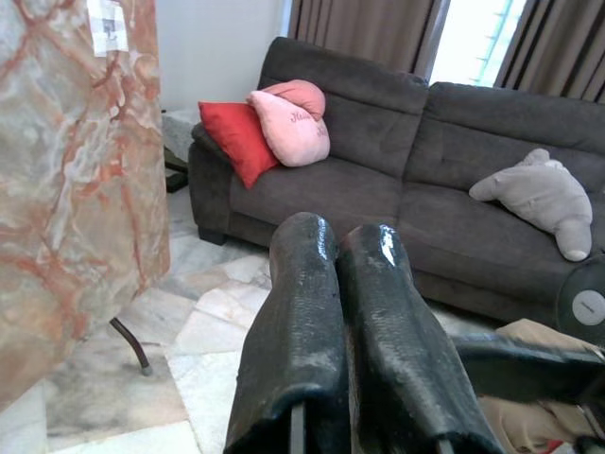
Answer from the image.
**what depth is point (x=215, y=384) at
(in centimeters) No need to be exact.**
about 113 cm

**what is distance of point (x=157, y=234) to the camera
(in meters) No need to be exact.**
about 1.11 m

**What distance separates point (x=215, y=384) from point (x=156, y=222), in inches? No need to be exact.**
about 20 in

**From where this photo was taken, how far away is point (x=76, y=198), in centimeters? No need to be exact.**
about 81 cm

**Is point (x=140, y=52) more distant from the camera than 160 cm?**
no

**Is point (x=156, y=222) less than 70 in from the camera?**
yes

